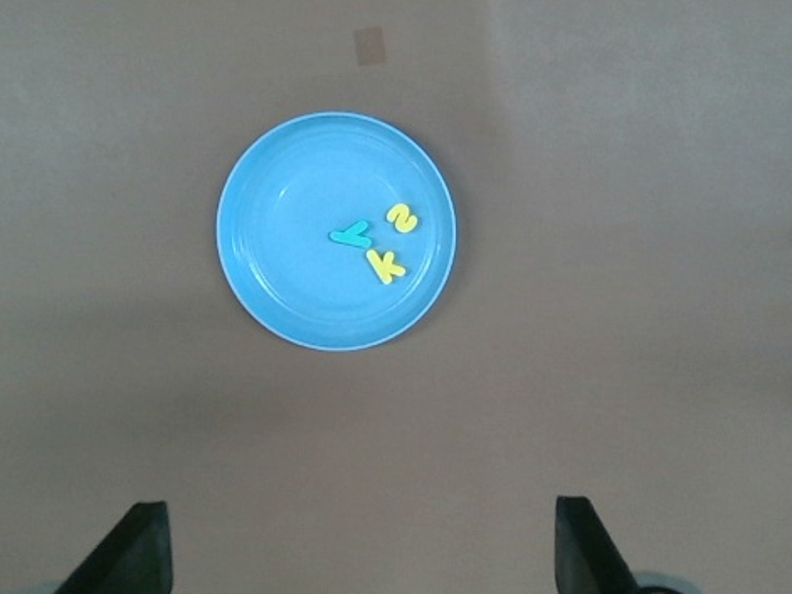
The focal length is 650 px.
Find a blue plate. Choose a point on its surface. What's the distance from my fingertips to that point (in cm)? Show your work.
Where the fingertips would meet: at (366, 511), depth ≈ 16.4 cm
Blue plate: at (328, 172), depth ≈ 55.1 cm
Ahead = object depth − fingertip depth = 55.1 − 16.4 = 38.7 cm
Right of the fingertips ≈ -5.6 cm
Down from the fingertips ≈ -14.0 cm
Distance = √(ahead² + right² + down²) = √(38.7² + (-5.6)² + (-14.0)²) = 41.5 cm
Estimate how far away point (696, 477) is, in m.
0.59
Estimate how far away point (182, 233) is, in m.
0.56
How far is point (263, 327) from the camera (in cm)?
57.3
